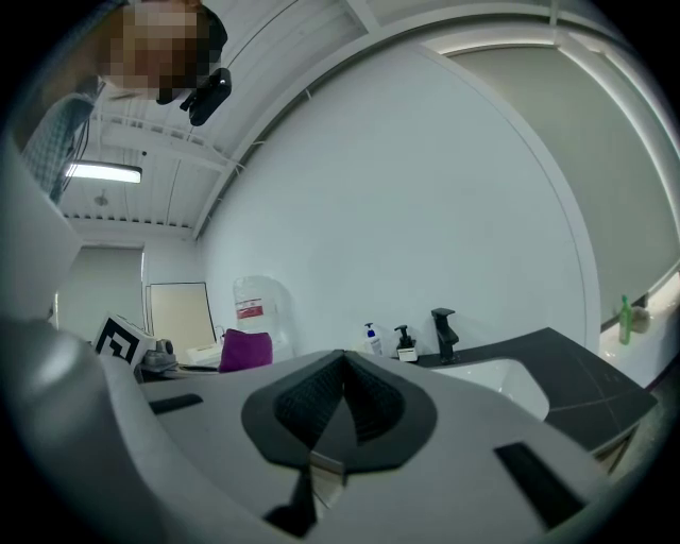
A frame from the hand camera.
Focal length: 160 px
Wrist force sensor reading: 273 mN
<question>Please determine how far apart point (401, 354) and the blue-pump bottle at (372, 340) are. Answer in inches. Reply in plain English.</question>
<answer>~5.1 in</answer>
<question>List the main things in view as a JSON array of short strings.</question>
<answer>["black faucet", "white sink", "dark countertop", "pump bottles", "large clear bottle", "purple object", "black-and-white marker", "green bottle", "ceiling light", "gripper"]</answer>
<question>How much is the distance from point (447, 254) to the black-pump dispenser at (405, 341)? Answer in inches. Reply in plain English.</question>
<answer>About 14.8 in, straight-line.</answer>
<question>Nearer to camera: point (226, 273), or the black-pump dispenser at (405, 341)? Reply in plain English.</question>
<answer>The closer one is the black-pump dispenser at (405, 341).</answer>
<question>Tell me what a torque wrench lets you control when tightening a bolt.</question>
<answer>The amount of torque applied</answer>
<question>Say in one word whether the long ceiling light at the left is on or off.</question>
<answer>On</answer>
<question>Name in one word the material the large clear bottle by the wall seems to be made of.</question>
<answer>Plastic</answer>
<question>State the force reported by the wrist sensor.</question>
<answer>273 mN</answer>
